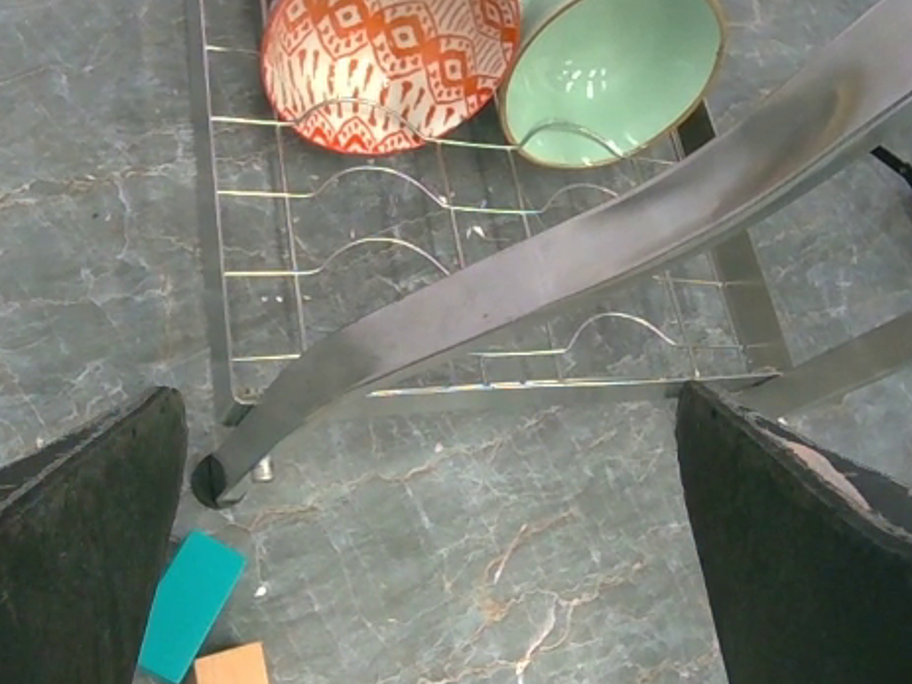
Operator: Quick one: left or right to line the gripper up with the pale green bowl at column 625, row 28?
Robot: right
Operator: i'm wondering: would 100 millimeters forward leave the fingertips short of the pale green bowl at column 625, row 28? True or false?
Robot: true
